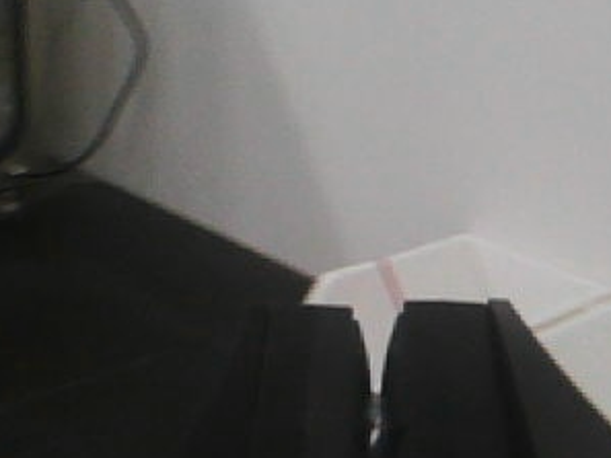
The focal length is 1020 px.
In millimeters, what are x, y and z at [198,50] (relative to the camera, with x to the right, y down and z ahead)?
(-127, -212, 1199)

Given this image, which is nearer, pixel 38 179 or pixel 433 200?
pixel 433 200

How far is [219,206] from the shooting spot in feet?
4.027

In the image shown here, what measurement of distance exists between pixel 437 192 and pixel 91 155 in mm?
592

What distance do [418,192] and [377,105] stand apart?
97 millimetres

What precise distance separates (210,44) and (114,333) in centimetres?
36.6

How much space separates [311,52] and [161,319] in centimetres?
31.4

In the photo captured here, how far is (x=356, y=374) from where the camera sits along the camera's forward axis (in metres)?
0.106

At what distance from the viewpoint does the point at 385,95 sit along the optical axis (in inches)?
39.12

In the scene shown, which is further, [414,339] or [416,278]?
[416,278]

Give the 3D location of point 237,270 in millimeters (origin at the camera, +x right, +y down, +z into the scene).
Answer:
(-77, 47, 1183)

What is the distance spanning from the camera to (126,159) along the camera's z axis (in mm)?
1355

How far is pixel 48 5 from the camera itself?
1.375 m

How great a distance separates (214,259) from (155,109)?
0.721ft

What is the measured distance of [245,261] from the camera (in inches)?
47.35

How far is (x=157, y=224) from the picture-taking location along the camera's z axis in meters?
1.322

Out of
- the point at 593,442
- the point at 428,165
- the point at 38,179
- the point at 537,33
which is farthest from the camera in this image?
the point at 38,179

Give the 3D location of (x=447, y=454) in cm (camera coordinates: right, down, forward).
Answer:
(1.2, 1.9, 8.9)

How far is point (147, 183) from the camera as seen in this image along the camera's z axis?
133.1cm

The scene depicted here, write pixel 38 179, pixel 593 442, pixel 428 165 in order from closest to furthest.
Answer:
pixel 593 442 < pixel 428 165 < pixel 38 179

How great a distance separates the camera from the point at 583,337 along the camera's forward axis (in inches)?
30.64

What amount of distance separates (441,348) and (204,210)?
1.153 m
